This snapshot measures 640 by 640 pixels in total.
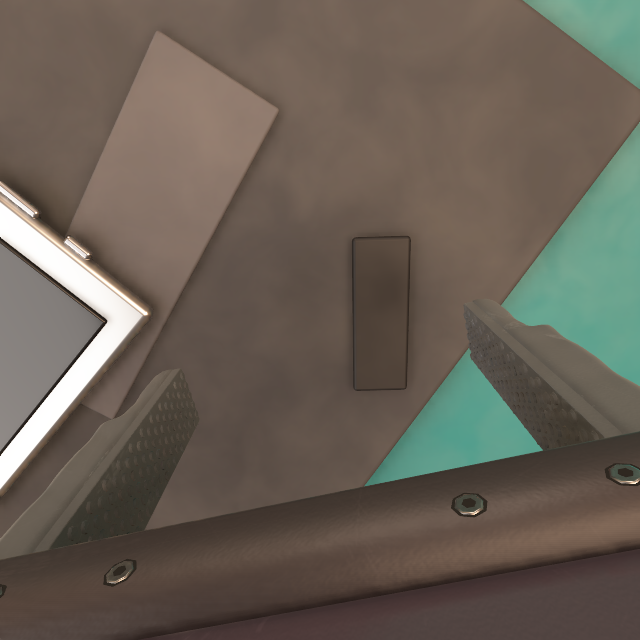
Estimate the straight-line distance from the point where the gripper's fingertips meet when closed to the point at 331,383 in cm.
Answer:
6.7

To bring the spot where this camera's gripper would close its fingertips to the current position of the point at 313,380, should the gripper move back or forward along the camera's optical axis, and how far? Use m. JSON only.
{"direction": "forward", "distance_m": 0.064}

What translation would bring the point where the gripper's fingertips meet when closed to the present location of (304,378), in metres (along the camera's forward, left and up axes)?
(0.064, 0.010, -0.014)

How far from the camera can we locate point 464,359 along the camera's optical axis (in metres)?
0.256

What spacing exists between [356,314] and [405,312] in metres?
0.024

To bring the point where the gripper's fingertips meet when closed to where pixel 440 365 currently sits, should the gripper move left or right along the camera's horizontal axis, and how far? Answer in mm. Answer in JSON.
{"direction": "right", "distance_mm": 60}

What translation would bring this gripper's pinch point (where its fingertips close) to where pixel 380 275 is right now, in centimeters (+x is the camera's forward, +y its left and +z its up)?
(4.3, -2.7, 3.9)

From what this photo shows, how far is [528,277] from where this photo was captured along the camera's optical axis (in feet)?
0.793

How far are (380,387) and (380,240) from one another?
0.076 metres

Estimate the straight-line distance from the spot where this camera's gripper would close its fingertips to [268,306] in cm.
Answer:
6.4

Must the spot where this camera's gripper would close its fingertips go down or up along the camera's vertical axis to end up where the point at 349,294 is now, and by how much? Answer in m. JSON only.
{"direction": "up", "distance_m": 0.030}

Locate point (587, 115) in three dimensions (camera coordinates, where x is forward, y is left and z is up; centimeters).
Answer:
(20.9, -11.8, 9.0)

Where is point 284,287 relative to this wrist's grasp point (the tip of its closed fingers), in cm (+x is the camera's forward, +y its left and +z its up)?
(4.9, 2.0, 3.3)

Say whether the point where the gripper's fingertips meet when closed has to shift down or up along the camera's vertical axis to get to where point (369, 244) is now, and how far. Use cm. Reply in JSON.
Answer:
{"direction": "up", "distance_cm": 5.3}

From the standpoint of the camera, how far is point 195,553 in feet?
0.223

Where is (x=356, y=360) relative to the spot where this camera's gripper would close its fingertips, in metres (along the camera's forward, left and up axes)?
(0.056, -0.016, -0.003)

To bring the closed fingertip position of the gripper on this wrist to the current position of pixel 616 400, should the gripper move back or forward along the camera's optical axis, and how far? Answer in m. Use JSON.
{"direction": "back", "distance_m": 0.089}

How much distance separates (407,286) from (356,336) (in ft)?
0.116

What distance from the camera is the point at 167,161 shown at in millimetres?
214

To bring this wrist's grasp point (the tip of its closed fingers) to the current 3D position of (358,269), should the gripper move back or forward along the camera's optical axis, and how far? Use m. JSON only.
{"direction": "forward", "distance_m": 0.042}
